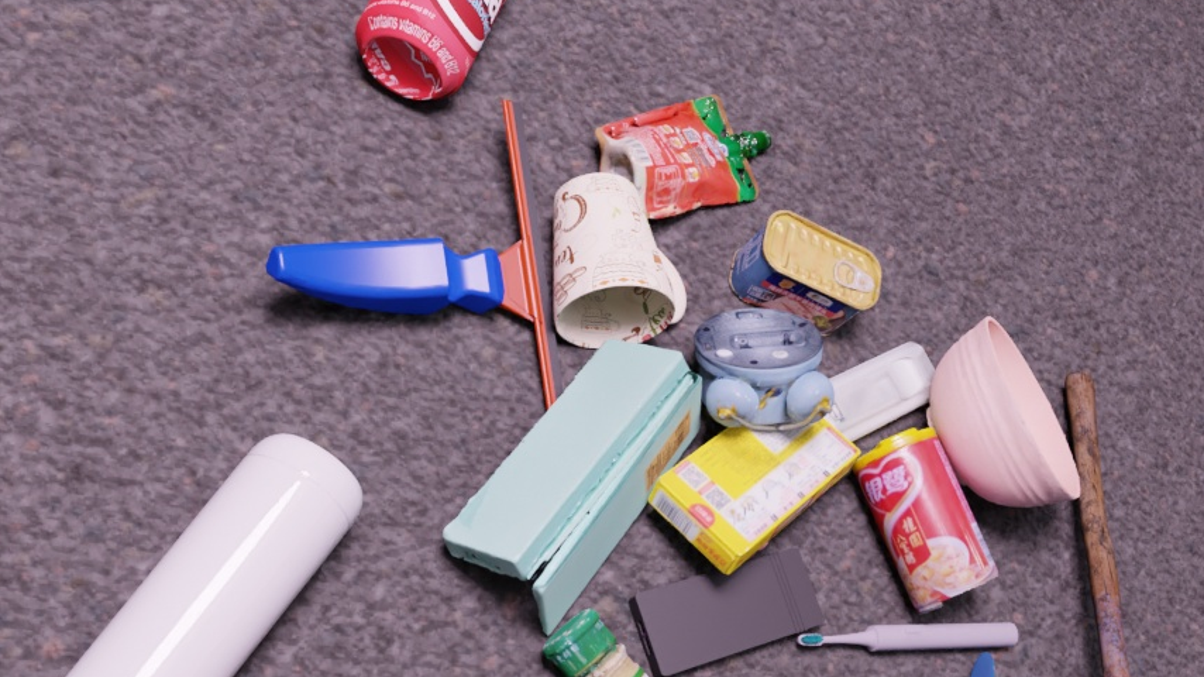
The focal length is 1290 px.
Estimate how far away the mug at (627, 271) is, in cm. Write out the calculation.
Edge pixels: (599, 171), (599, 348)
Real span: about 12.2 cm
Span in the image = 348 - 171 = 177 px
Distance = focal length * real span / span in the image = 1290 * 12.2 / 177 = 88.9 cm
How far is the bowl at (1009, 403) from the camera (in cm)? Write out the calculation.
Edge pixels: (976, 324), (1073, 500)
Real span: about 15.2 cm
Span in the image = sqrt((1073 - 976)^2 + (500 - 324)^2) = 201 px
Distance = focal length * real span / span in the image = 1290 * 15.2 / 201 = 97.6 cm
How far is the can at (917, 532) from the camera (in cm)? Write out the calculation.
Edge pixels: (888, 436), (959, 595)
Real span: about 12.7 cm
Span in the image = sqrt((959 - 888)^2 + (595 - 436)^2) = 174 px
Distance = focal length * real span / span in the image = 1290 * 12.7 / 174 = 94.2 cm
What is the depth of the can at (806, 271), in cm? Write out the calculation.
Edge pixels: (743, 245), (871, 307)
Real span: about 10.6 cm
Span in the image = sqrt((871 - 743)^2 + (307 - 245)^2) = 142 px
Distance = focal length * real span / span in the image = 1290 * 10.6 / 142 = 96.3 cm
